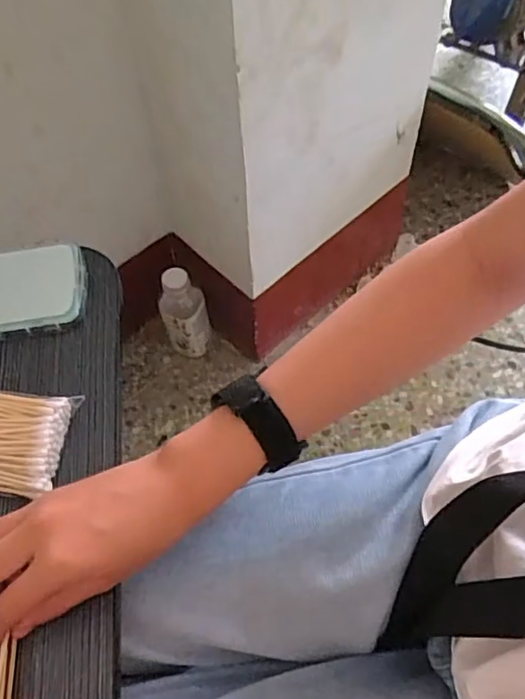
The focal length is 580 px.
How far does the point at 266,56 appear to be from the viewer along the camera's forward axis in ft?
1.940

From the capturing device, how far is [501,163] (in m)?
1.208

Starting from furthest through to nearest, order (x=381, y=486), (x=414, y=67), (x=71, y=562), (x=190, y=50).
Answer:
(x=414, y=67), (x=190, y=50), (x=381, y=486), (x=71, y=562)

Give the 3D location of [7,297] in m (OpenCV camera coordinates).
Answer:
(-0.188, -0.037, 0.434)

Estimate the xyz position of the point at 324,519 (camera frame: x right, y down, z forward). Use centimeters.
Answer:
(4.1, 11.5, 38.3)

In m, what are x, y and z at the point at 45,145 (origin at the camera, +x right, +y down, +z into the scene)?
(-0.246, -0.227, 0.684)

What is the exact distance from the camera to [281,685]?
1.177ft

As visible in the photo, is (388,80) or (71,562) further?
(388,80)

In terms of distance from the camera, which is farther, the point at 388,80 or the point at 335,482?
the point at 388,80

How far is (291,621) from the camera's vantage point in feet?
1.198

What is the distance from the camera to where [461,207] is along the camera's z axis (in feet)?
3.805

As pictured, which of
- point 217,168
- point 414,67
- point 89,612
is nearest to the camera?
point 89,612

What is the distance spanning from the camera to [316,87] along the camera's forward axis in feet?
2.190

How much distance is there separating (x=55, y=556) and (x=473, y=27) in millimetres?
1159

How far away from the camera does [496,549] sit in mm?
338

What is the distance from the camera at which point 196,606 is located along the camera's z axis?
14.04 inches

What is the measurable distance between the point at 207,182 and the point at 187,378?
335 mm

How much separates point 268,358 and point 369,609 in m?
0.635

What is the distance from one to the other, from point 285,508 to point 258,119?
426 mm

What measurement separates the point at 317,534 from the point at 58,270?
0.888ft

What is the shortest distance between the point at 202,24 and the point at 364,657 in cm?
55.2

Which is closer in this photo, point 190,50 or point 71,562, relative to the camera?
point 71,562

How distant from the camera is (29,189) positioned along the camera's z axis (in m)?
0.710
